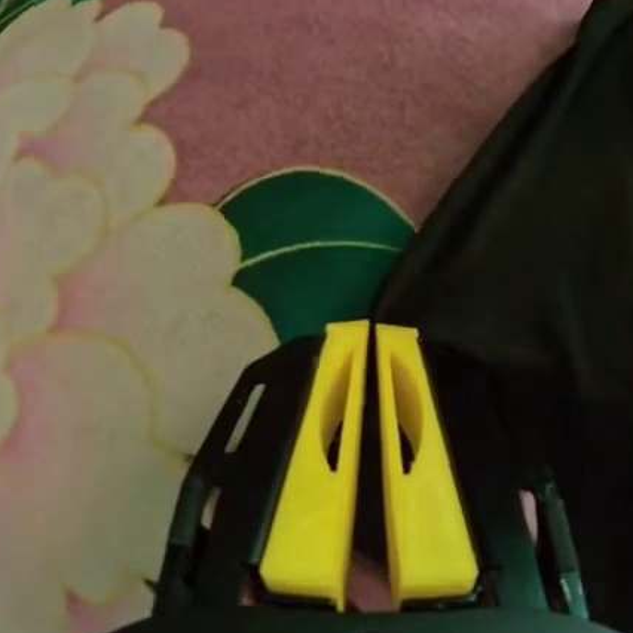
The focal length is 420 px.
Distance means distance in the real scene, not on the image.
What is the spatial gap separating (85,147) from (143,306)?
14.9 cm

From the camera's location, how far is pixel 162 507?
0.722ft

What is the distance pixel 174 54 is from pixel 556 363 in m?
0.353

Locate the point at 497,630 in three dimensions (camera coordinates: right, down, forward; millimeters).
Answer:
(23, 42, 43)

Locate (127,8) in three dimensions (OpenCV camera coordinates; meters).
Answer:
(-0.190, -0.293, 0.321)

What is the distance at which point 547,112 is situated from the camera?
23.0 cm

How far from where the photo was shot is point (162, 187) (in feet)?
0.864

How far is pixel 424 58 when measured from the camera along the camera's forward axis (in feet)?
0.832

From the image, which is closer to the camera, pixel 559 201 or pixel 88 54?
pixel 559 201

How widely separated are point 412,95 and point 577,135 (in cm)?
11.3

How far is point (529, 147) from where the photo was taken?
22.9 centimetres

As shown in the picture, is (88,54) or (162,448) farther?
(88,54)

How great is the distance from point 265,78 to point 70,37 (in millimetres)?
243

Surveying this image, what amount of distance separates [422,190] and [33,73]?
0.395 metres

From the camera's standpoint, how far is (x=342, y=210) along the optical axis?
0.237 m

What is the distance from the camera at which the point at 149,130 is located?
0.277 metres

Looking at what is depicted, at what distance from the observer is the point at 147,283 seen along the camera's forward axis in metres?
0.250

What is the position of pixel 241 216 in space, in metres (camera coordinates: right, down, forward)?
(-0.046, -0.060, 0.248)

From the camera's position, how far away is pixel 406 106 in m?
0.247

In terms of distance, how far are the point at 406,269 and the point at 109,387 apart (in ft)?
0.624
